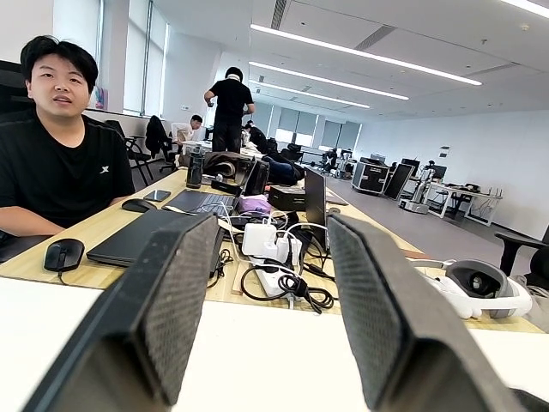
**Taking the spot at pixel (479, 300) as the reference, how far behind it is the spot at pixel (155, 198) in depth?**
44.1 cm

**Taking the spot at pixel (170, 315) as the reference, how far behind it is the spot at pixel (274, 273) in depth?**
51.3 cm

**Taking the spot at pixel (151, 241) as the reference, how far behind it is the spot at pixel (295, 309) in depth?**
44.4 cm

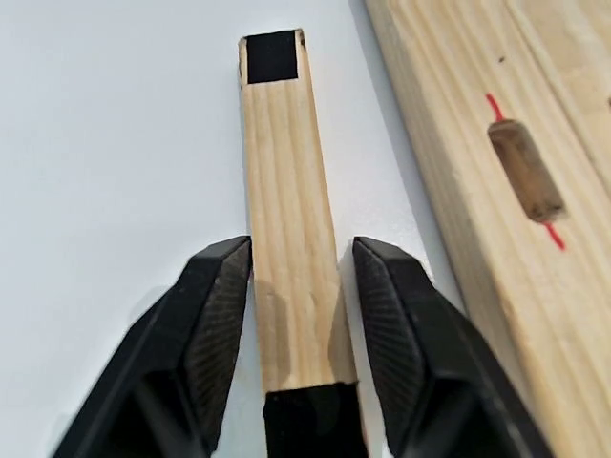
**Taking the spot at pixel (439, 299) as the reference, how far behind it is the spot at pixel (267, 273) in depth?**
3.0 cm

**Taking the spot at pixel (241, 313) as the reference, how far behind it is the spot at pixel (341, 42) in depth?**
4.1 cm

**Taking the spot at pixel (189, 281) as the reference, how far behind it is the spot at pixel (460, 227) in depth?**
2.2 cm

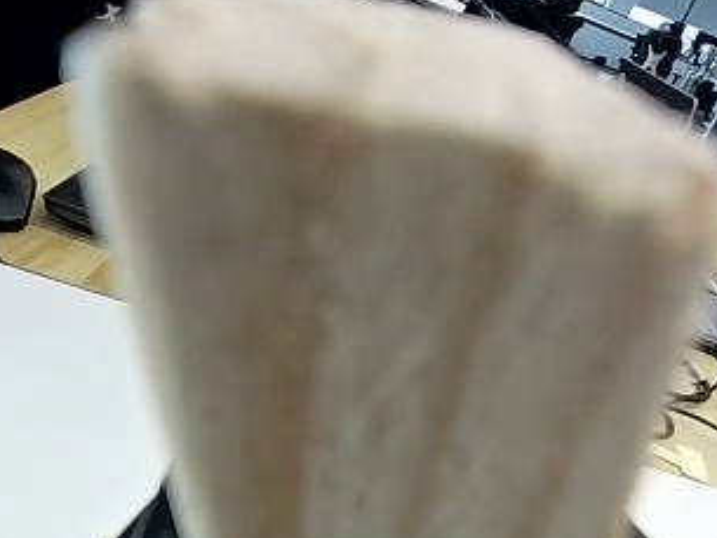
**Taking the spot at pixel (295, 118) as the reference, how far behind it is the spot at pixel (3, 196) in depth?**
50.1 cm

